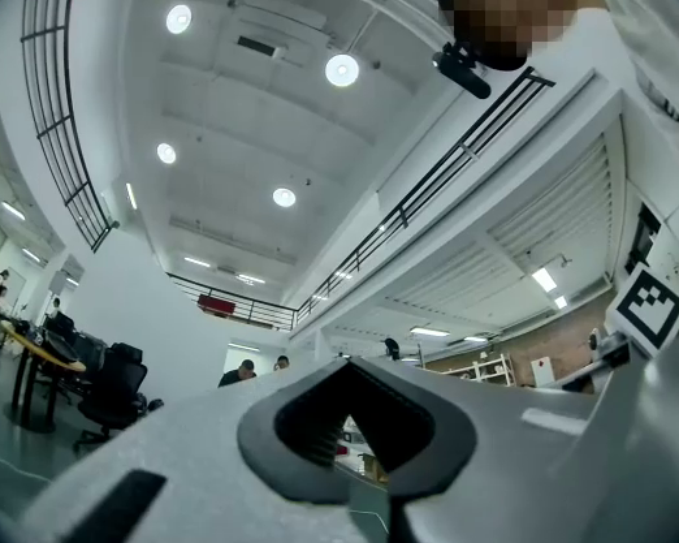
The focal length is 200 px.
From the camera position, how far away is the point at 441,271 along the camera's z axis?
267.1cm

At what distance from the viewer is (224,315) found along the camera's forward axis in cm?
550.7

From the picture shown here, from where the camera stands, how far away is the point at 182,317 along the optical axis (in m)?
3.471

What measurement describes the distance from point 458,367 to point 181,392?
26.690 feet

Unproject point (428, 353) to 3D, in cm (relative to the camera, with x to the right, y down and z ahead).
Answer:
(343.7, 321.6, 696.4)

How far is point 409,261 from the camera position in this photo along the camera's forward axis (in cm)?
225.1

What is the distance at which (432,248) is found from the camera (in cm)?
197.5

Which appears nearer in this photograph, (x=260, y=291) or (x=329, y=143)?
(x=329, y=143)

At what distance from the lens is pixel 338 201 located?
526.7 centimetres

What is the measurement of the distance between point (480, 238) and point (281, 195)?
12.818 feet

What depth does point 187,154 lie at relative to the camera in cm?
405.1

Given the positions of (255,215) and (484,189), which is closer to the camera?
(484,189)

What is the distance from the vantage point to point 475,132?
1.944 metres

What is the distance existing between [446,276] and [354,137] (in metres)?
3.670

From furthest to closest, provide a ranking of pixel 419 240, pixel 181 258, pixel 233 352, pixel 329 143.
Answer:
pixel 181 258, pixel 233 352, pixel 329 143, pixel 419 240

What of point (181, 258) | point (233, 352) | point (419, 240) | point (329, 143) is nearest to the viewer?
point (419, 240)

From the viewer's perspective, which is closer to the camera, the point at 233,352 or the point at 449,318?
the point at 449,318

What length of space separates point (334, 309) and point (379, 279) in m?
1.291

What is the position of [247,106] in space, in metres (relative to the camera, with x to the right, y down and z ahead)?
(-2.056, -3.632, 3.313)

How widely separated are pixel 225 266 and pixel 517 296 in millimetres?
10145

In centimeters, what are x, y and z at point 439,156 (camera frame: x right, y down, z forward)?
(160.2, -184.1, 267.3)

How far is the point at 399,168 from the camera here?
3585mm

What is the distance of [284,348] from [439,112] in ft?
23.070
